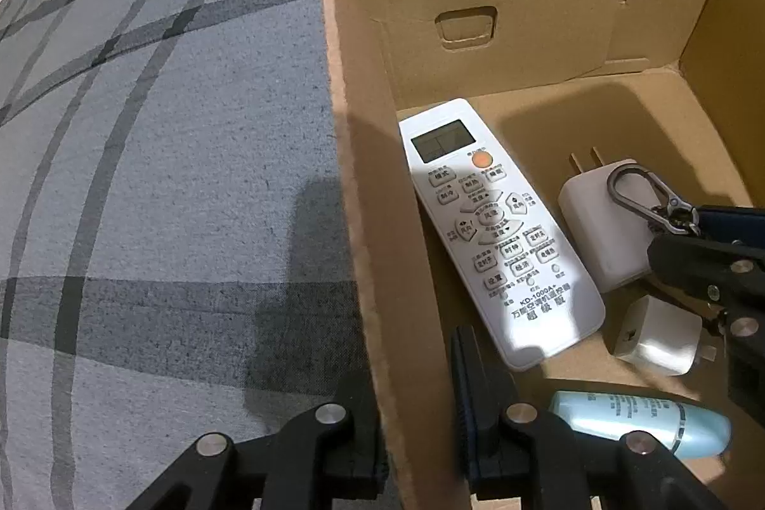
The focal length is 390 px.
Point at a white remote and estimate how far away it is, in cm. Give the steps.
Location: (491, 224)
Edge pixels: (448, 253), (544, 204)
Span in the image = sqrt((544 - 448)^2 + (253 - 204)^2) = 108 px
Physical span: about 4.7 cm
Depth = focal length * physical span / span in the image = 390 * 4.7 / 108 = 17.0 cm
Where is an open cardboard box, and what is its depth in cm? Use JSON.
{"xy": [359, 154], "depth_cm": 8.2}
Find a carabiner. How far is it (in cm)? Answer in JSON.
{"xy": [637, 193], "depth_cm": 15.5}
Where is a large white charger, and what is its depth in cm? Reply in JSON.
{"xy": [599, 231], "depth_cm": 15.3}
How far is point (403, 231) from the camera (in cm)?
9.9
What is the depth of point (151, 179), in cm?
21.7
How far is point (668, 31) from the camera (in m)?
0.178
